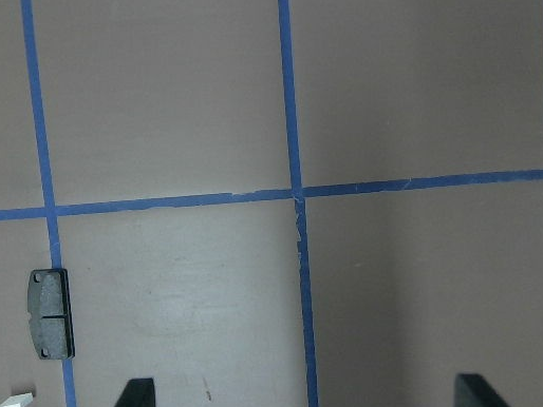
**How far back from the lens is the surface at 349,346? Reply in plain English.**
Roughly 47.9 cm.

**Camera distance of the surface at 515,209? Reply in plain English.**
That's 46.9 cm.

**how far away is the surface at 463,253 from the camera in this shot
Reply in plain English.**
Roughly 47.2 cm from the viewpoint.

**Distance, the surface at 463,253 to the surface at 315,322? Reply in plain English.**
approx 15.7 cm

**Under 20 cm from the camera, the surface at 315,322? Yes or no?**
No.

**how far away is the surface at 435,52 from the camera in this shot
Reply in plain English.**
The surface at 435,52 sits about 46.0 cm away.

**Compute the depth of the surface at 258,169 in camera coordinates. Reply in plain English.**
Depth: 46.8 cm.

